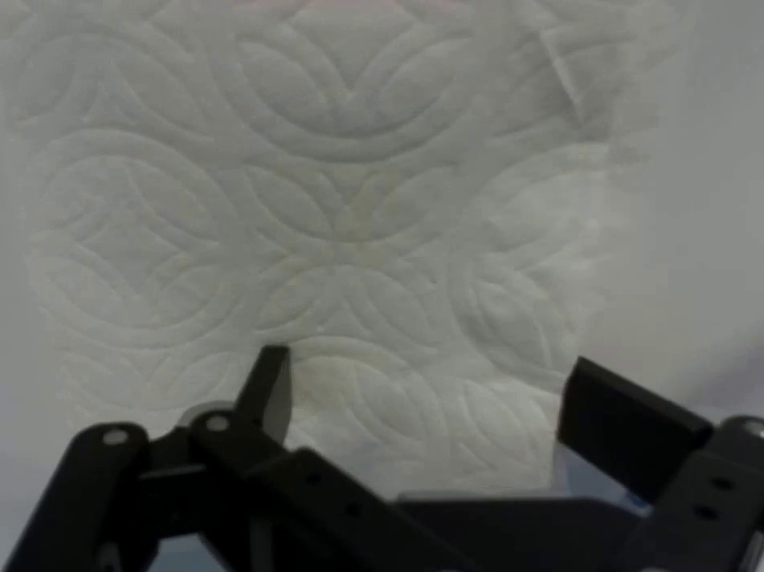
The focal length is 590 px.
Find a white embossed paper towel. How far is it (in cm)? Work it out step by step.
Pixel: (349, 217)
Endpoints: (29, 248), (599, 248)
Apparent span = 599 - 29 = 570 px
True span: about 14.3 cm
Distance from the camera = focal length * true span / apparent span = 590 * 14.3 / 570 = 14.8 cm
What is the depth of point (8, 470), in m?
0.188
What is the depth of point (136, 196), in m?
0.146
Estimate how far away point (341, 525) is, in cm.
8.1
